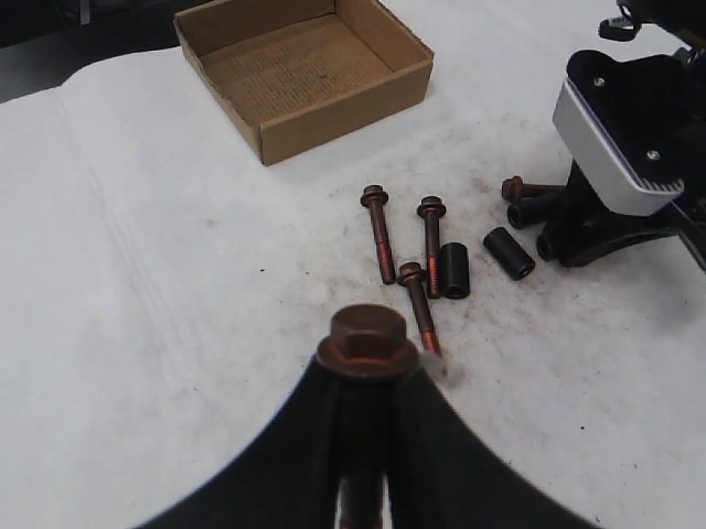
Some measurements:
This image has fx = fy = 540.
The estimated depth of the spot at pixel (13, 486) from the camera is 10.9 inches.
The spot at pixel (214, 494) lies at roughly 2.6 inches from the camera.
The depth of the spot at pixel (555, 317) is 13.6 inches.
